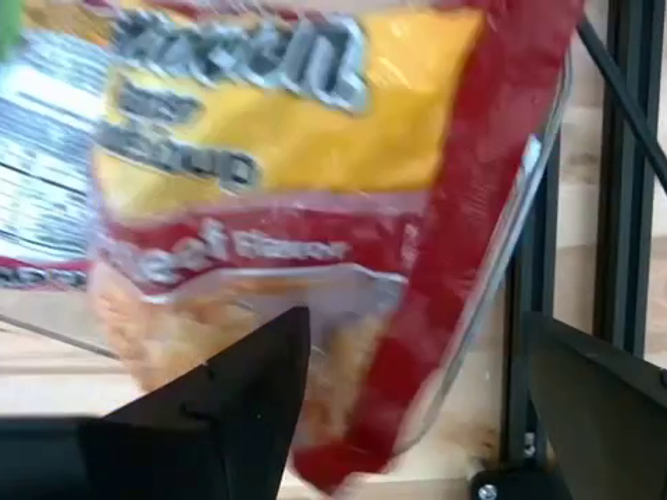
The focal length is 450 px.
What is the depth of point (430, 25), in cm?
12.8
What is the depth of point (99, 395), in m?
0.241
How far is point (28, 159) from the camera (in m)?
0.146
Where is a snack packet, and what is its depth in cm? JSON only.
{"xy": [314, 132], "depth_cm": 12.8}
